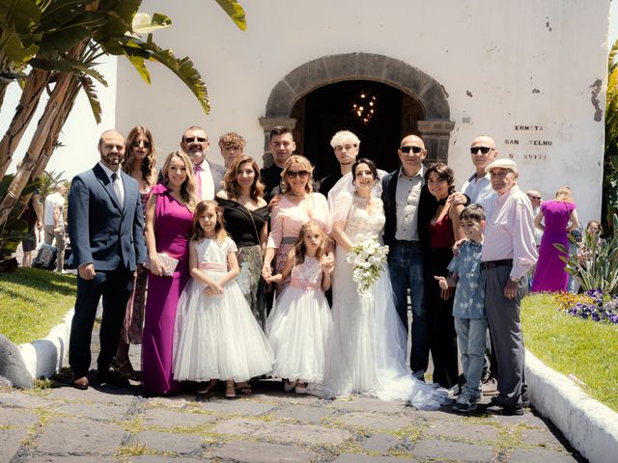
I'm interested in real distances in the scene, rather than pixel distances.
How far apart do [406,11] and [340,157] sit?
6191mm

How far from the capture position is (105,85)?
792 centimetres

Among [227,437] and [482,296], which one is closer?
[227,437]

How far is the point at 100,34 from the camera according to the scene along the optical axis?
7.77 meters

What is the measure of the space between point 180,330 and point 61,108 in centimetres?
245

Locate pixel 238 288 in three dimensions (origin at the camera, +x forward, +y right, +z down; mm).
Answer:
(6961, -517, 424)

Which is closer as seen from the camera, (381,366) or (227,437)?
(227,437)

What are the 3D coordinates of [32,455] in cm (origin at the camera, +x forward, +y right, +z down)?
(484, -142, 115)

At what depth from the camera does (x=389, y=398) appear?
267 inches

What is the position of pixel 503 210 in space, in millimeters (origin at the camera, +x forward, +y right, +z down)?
(6496, 1340, -143)

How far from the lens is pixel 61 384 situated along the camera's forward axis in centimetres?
674

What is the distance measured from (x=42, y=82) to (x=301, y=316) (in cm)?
284

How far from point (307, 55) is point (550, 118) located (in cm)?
354

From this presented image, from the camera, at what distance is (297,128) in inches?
684

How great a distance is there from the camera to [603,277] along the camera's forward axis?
10.8m

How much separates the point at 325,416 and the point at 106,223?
6.93 ft

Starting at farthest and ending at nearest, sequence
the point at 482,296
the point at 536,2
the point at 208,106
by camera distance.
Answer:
the point at 536,2
the point at 208,106
the point at 482,296

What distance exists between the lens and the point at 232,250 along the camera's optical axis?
22.9ft

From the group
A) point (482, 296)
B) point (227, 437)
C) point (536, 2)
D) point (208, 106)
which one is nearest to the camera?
point (227, 437)

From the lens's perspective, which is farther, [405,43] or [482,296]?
[405,43]

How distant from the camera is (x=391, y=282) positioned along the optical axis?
24.5 feet

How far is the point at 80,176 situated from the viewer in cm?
673

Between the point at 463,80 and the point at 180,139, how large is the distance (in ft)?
13.4
